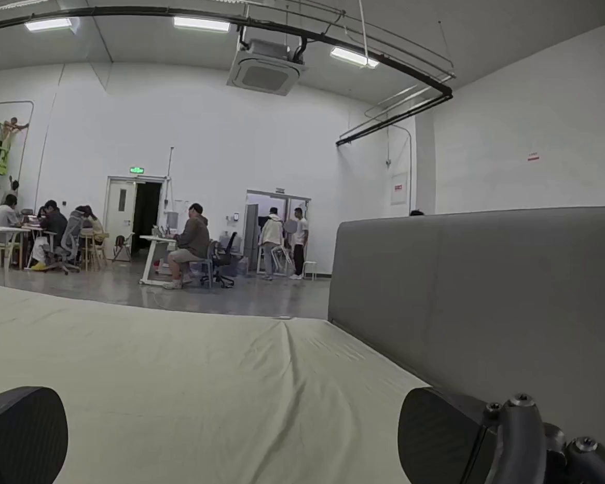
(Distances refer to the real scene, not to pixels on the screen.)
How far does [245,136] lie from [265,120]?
0.73 metres

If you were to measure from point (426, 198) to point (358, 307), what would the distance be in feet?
23.75

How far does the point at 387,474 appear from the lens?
1.330 ft

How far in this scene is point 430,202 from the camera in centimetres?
765.6

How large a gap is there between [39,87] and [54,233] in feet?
17.35

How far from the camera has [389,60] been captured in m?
3.85

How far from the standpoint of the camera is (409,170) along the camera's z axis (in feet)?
25.40

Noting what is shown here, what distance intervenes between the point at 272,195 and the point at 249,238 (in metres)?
1.25

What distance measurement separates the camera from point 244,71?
12.420 feet

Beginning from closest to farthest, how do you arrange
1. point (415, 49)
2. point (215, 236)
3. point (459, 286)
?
point (459, 286), point (415, 49), point (215, 236)

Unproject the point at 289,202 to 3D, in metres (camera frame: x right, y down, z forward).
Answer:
(-0.312, -1.031, 7.613)

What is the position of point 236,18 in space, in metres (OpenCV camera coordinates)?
(-0.667, -2.884, 3.043)

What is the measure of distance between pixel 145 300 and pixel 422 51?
6.97m

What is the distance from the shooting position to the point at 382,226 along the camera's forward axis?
3.775 feet

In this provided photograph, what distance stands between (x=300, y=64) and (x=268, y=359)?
4003mm

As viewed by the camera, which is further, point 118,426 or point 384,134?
point 384,134

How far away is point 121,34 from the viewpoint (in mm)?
4739

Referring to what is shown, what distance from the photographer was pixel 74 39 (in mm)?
4378

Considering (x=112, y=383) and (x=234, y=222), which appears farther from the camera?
(x=234, y=222)

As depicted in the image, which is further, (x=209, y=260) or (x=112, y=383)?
(x=209, y=260)

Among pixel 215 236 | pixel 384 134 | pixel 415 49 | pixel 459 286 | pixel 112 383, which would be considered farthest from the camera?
pixel 384 134

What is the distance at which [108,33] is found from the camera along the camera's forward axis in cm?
457.7

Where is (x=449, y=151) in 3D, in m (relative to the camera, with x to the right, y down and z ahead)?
(4.030, -2.364, 7.233)
